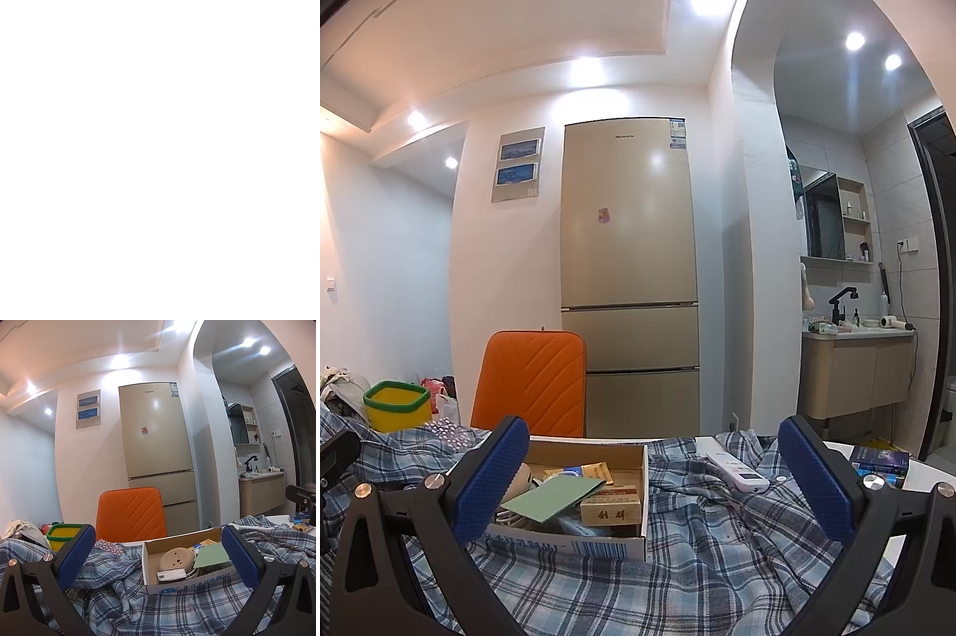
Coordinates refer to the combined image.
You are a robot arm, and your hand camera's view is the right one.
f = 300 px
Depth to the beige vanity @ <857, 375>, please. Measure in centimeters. I'd say 117.5 cm.
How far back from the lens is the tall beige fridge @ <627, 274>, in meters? Its depth is about 1.121 m.
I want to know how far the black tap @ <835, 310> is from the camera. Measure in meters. 1.535 m.
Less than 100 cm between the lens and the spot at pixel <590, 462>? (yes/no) yes
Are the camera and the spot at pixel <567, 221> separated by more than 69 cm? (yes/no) yes
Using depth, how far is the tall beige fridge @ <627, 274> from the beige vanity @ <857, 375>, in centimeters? I get 120.4 cm.
